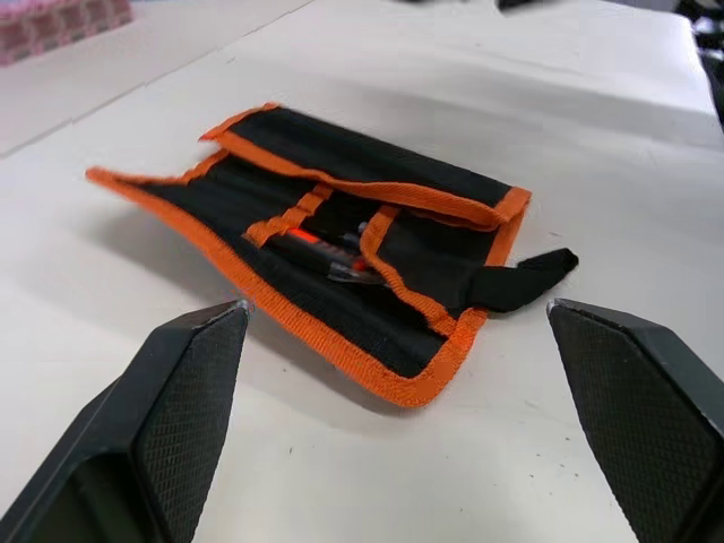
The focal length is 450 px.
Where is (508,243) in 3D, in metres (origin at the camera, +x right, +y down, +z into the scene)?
(0.068, -0.012, 0.204)

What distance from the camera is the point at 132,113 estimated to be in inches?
10.45

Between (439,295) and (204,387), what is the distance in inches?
4.73

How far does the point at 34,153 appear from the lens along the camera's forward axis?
230 mm

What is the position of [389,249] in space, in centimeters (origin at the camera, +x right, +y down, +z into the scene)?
(1.3, -0.9, 19.6)

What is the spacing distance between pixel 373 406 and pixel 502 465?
4.2 cm

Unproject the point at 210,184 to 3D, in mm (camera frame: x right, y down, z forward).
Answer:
(-72, -41, 215)

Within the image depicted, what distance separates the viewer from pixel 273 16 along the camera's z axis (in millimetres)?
418

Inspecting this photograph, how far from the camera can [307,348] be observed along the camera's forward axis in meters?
0.155

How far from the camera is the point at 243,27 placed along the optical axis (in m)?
0.390

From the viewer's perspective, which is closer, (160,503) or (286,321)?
(160,503)

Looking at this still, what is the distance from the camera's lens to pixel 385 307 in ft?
0.562

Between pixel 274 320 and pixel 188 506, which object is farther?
pixel 274 320

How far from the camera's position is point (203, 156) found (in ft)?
0.770

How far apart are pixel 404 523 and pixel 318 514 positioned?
2.3 centimetres

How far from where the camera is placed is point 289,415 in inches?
5.43

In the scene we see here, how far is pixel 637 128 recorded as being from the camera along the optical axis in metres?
0.307

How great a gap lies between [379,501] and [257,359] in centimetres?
6.0

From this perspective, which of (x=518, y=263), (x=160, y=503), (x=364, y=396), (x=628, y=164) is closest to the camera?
(x=160, y=503)

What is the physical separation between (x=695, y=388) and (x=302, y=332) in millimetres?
117

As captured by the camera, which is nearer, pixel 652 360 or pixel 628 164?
pixel 652 360

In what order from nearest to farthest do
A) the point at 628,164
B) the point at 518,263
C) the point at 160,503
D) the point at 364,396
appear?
the point at 160,503
the point at 364,396
the point at 518,263
the point at 628,164
